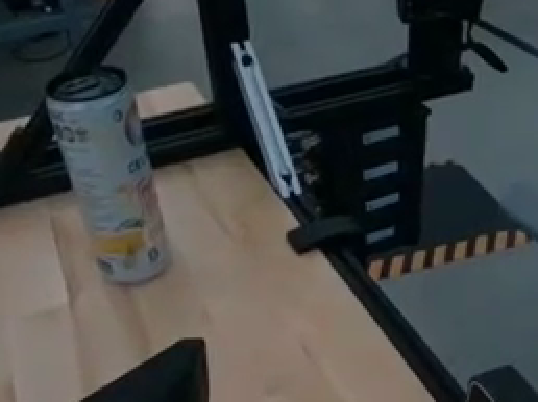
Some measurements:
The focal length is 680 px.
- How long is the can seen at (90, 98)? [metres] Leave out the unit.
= 0.158
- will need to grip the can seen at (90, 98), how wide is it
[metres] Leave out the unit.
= 0.057
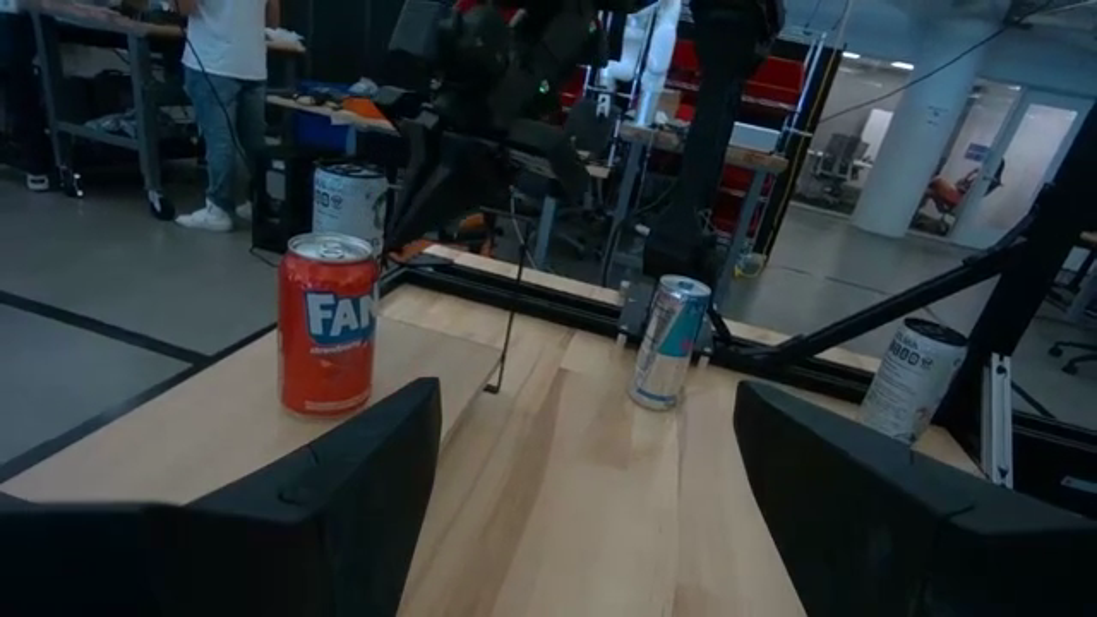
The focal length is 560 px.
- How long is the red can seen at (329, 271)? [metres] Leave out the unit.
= 0.130
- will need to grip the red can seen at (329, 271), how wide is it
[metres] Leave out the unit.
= 0.061
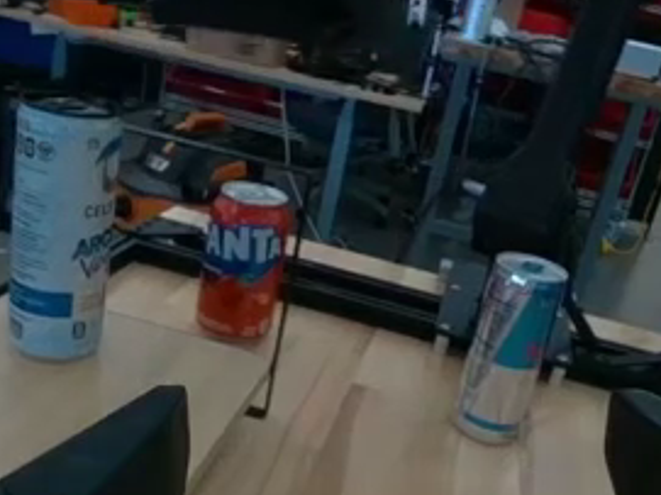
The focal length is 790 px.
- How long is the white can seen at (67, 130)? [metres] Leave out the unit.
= 0.156
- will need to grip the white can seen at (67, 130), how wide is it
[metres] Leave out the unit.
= 0.053
